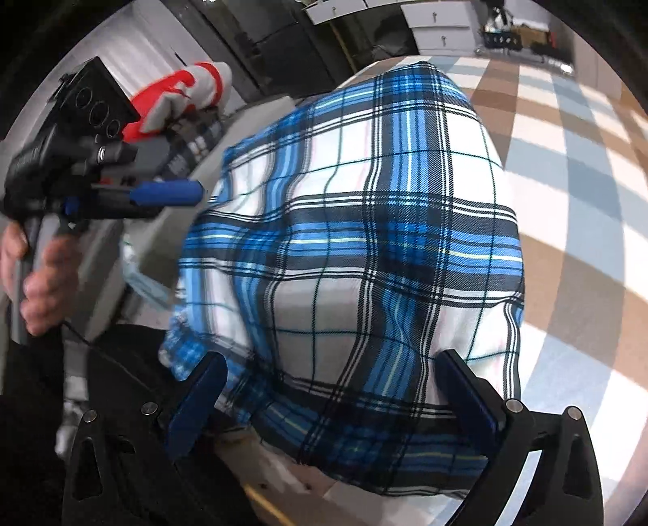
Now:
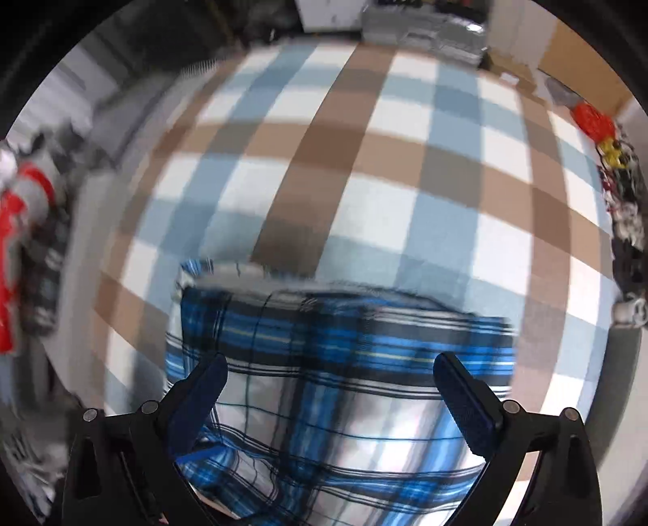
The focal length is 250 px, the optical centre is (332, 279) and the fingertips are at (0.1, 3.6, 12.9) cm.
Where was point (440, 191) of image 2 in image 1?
[587, 198]
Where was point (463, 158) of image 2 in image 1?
[596, 170]
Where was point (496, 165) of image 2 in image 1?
[625, 184]
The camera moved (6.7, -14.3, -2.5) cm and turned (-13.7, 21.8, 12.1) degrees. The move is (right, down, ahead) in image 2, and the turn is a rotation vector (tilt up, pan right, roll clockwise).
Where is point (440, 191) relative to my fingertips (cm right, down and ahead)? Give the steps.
Match in image 1: (587, 198)
Lens distortion: too large to triangulate
Depth by eye ≈ 20.7 cm
Right of the camera ≈ 10.1 cm
Down from the camera ≈ -8.3 cm
Offset = (right, down, depth) - fingertips = (10.1, -8.3, 20.7) - (0.1, 3.6, 12.9) = (10.0, -11.9, 7.8) cm
Would the fingertips close on that exact spot? no
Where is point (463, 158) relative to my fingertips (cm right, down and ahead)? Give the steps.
Match in image 1: (596, 170)
Lens distortion: too large to triangulate
Depth by eye ≈ 20.9 cm
Right of the camera ≈ 13.5 cm
Down from the camera ≈ -12.5 cm
Offset = (right, down, depth) - fingertips = (13.5, -12.5, 20.9) - (0.1, 3.6, 12.9) = (13.4, -16.1, 8.0) cm
Would the fingertips close on that exact spot? no
